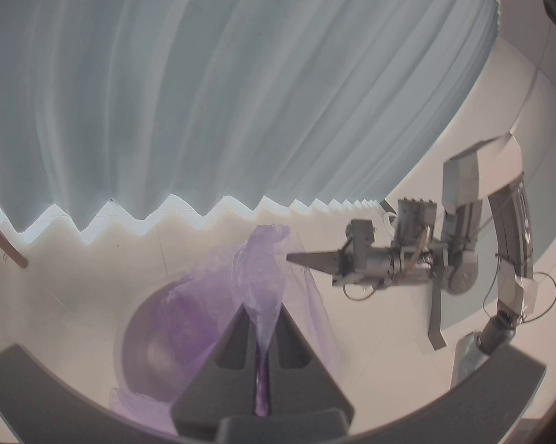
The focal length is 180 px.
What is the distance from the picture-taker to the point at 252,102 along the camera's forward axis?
0.334m

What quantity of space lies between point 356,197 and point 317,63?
1185 mm

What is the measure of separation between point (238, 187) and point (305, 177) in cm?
28.4

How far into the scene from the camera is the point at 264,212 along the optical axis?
0.803 meters

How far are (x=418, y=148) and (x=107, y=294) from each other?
6.628 feet

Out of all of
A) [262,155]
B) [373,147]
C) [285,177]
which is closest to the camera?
[262,155]

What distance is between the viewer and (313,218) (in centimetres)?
98.3

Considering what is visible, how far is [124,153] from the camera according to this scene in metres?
0.303

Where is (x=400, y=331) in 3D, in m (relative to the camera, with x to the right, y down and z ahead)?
(0.659, 0.585, 0.773)

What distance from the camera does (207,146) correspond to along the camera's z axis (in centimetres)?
41.8

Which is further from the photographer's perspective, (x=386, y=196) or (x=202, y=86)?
(x=386, y=196)

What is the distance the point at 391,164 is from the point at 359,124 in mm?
776

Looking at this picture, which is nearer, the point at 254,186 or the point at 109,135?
the point at 109,135

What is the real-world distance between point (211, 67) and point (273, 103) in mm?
204

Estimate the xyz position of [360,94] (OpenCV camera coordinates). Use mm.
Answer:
(286, -415, 482)

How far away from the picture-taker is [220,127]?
0.384 metres

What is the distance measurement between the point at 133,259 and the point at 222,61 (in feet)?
1.772

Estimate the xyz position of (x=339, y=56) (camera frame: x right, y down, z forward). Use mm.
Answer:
(175, -426, 345)

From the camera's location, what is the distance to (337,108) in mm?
514

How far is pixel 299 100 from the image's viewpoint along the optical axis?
0.439 m

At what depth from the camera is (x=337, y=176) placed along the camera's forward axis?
923mm

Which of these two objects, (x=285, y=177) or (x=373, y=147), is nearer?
(x=285, y=177)

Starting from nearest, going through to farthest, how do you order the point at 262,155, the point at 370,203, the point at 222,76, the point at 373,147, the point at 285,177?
the point at 222,76
the point at 262,155
the point at 285,177
the point at 373,147
the point at 370,203
